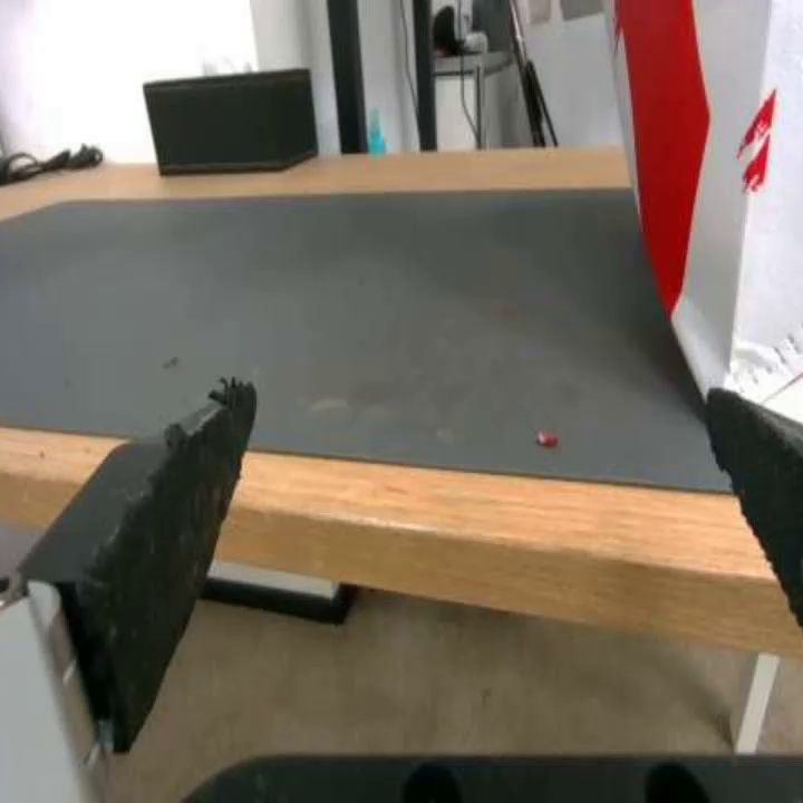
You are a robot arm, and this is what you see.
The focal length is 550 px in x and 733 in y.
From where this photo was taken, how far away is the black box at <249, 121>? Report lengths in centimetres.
~74.4 cm
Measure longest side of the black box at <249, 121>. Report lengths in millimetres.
~228 mm
